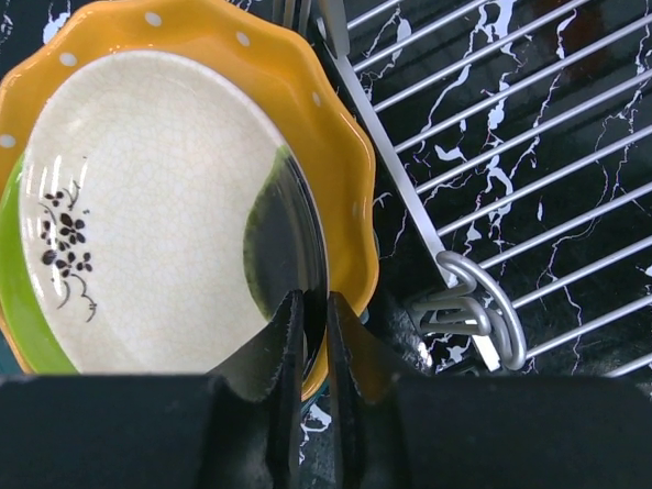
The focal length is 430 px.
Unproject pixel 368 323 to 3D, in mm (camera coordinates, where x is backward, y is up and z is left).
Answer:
(-259, -48, -26)

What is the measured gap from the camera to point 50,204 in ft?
0.596

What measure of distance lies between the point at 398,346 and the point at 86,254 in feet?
0.568

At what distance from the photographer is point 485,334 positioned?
0.138 meters

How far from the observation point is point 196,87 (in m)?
0.153

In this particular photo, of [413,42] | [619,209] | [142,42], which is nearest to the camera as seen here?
[142,42]

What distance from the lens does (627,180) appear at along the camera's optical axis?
9.53 inches

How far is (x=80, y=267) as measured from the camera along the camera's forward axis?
0.186 m

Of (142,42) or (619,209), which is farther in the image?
(619,209)

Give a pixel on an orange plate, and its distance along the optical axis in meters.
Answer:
(344, 154), 0.171 meters

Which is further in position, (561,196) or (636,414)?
(561,196)

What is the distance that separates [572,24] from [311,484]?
1.028 ft

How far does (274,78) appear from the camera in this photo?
0.181 metres

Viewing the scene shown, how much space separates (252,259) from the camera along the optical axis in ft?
0.536

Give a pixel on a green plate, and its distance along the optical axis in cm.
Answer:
(9,275), 19.5 cm

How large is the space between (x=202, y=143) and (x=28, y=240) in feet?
0.301

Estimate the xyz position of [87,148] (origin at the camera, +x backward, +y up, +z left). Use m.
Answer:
(-0.176, 0.040, 0.099)

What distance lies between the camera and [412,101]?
26.1 cm

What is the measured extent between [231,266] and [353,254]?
0.048 m
